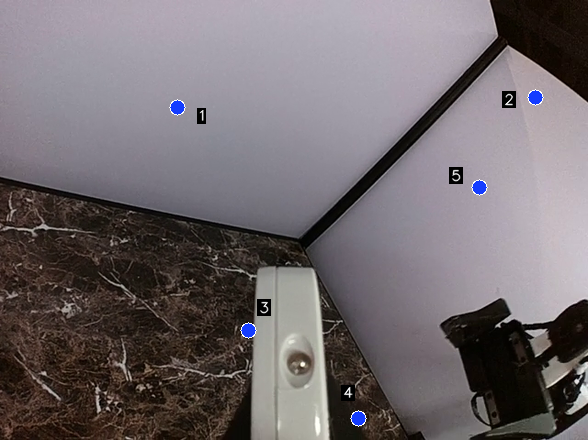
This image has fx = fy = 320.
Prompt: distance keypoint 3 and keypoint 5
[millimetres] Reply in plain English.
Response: Around 685 mm, point to point.

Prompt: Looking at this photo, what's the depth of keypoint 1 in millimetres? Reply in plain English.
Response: 531 mm from the camera.

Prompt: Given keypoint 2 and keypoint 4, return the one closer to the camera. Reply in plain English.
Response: Keypoint 4 sits closer.

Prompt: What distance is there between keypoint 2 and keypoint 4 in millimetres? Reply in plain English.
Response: I'd say 961 mm.

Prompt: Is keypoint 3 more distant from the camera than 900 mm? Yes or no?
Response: No.

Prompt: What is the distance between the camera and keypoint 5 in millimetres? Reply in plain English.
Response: That's 735 mm.

